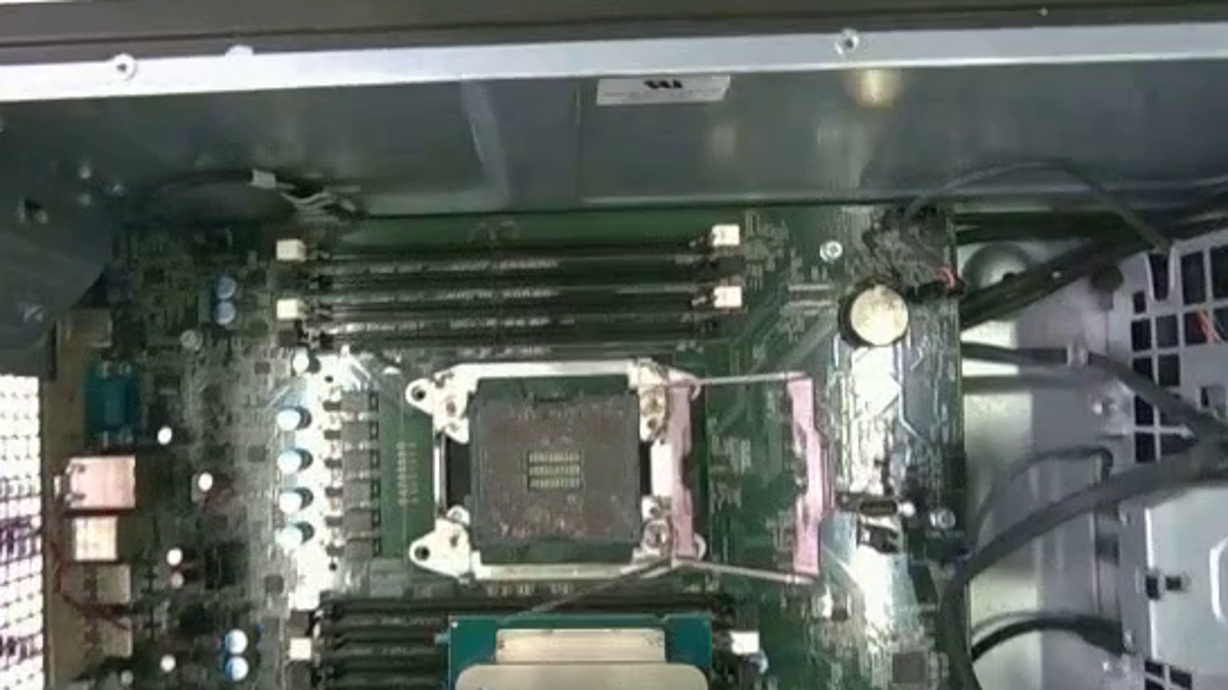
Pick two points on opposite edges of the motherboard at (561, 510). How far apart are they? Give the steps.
True span ≈ 28.7 cm
Edge pixels: (121, 506), (964, 515)
Span in pixels = √((964 − 121)² + (515 − 506)²) = 843 px
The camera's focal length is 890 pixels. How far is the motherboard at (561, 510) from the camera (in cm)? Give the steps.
Distance from the camera = focal length × true span / span in pixels = 890 × 28.7 / 843 = 30.3 cm
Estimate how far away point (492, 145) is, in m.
0.238
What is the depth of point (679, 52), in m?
0.168
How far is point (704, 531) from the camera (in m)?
0.313
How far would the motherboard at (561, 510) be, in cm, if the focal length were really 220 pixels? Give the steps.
Distance from the camera = focal length × true span / span in pixels = 220 × 28.7 / 843 = 7.5 cm
